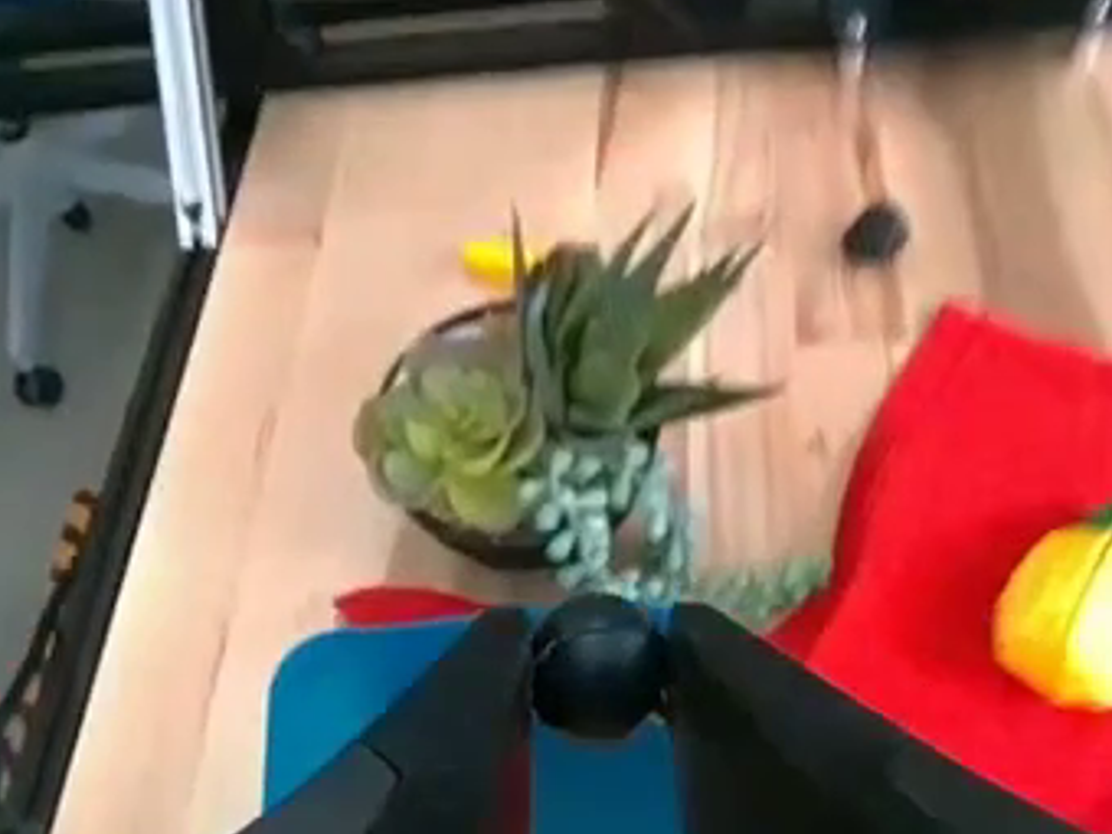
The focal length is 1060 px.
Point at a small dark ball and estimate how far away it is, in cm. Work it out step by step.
Location: (596, 639)
Endpoints: (598, 596), (598, 737)
Size in pixels = 737 − 596 = 141 px
Physical size ≈ 1.3 cm
Depth = focal length × physical size ÷ size in pixels = 1060 × 1.3 ÷ 141 = 9.8 cm
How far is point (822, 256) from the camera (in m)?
0.462
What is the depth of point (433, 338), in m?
0.378
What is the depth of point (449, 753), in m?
0.072
